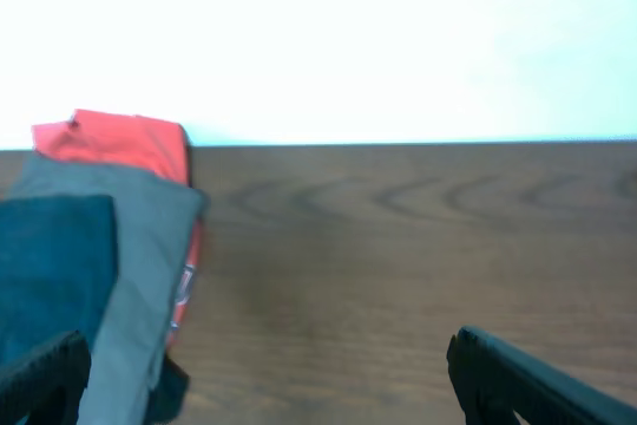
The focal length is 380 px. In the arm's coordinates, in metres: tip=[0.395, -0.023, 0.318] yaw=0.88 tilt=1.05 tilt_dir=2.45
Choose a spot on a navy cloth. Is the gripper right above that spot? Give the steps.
Navy cloth: at (4, 278)
Going straight down, the gripper lands: below the image
Error right in the image ≈ -0.288 m
Error up in the image ≈ 0.143 m
Image right, in the arm's axes = (cos(yaw), sin(yaw)) = (cos(0.88), sin(0.88)) = (0.637, 0.771)
Image up, in the arm's axes = (-sin(yaw), cos(yaw)) = (-0.771, 0.637)
Move = error right * image right + error up * image up = -0.288 * (0.637, 0.771) + 0.143 * (-0.771, 0.637) = (-0.294, -0.131) m
New position = tip + move = (0.395, -0.023) + (-0.294, -0.131) = (0.101, -0.154) m
Length of the move = sqrt((-0.294)^2 + (-0.131)^2) = 0.322 m
Lined up (within 0.02 m)? 0.322 >= 0.02, so no
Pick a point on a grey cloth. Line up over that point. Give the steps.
Grey cloth: at (158, 206)
Going straight down, the gripper lands: below the image
Error right in the image ≈ -0.133 m
Error up in the image ≈ 0.236 m
Image right, in the arm's axes = (cos(yaw), sin(yaw)) = (cos(0.88), sin(0.88)) = (0.637, 0.771)
Image up, in the arm's axes = (-sin(yaw), cos(yaw)) = (-0.771, 0.637)
Move = error right * image right + error up * image up = -0.133 * (0.637, 0.771) + 0.236 * (-0.771, 0.637) = (-0.267, 0.048) m
New position = tip + move = (0.395, -0.023) + (-0.267, 0.048) = (0.128, 0.025) m
Length of the move = sqrt((-0.267)^2 + 0.048^2) = 0.271 m
Lined up before the move (within 0.02 m)? 0.271 >= 0.02, so no
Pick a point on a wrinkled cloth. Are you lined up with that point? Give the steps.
Wrinkled cloth: at (140, 142)
Going straight down, the gripper lands: below the image
Error right in the image ≈ -0.168 m
Error up in the image ≈ 0.324 m
Image right, in the arm's axes = (cos(yaw), sin(yaw)) = (cos(0.88), sin(0.88)) = (0.637, 0.771)
Image up, in the arm's axes = (-sin(yaw), cos(yaw)) = (-0.771, 0.637)
Move = error right * image right + error up * image up = -0.168 * (0.637, 0.771) + 0.324 * (-0.771, 0.637) = (-0.357, 0.077) m
New position = tip + move = (0.395, -0.023) + (-0.357, 0.077) = (0.038, 0.054) m
Length of the move = sqrt((-0.357)^2 + 0.077^2) = 0.365 m
Lined up (within 0.02 m)? 0.365 >= 0.02, so no
